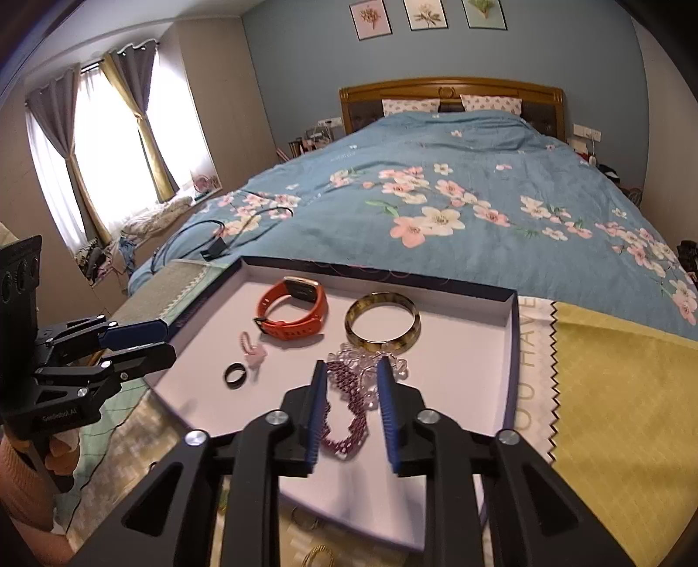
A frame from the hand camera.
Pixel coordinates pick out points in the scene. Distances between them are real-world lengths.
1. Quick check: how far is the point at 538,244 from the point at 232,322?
19.7 inches
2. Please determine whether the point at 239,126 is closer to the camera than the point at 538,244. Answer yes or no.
No
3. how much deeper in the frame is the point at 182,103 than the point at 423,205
41.1 inches
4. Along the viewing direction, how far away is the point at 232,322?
10.3 inches
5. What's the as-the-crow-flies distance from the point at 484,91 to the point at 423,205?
67.0 inches
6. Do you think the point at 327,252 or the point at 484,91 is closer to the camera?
The point at 327,252
